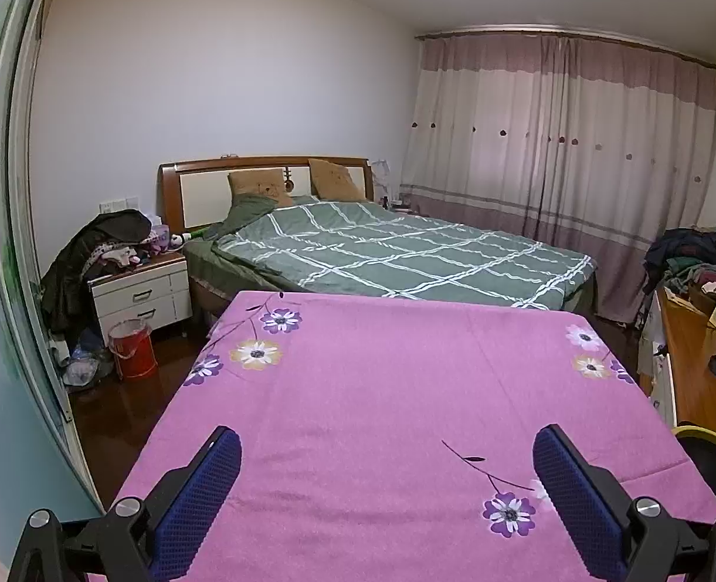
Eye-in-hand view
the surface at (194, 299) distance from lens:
189.0 cm
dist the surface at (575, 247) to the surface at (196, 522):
318.8 cm
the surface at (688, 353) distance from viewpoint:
84.9 cm
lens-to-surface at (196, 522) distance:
7.2 cm
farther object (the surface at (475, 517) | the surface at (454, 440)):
The surface at (454, 440)
